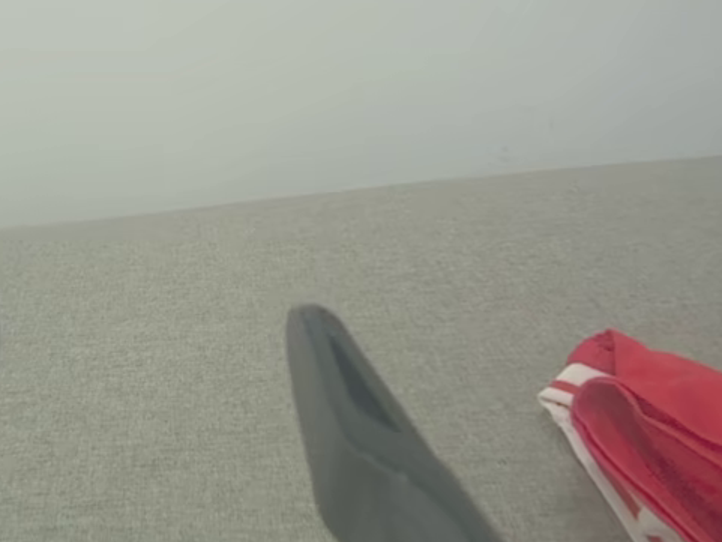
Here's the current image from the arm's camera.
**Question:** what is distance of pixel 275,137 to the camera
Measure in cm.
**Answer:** 69.2 cm.

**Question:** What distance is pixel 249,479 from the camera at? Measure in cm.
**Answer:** 27.7 cm.

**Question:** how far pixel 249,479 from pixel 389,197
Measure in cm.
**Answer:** 27.6 cm.

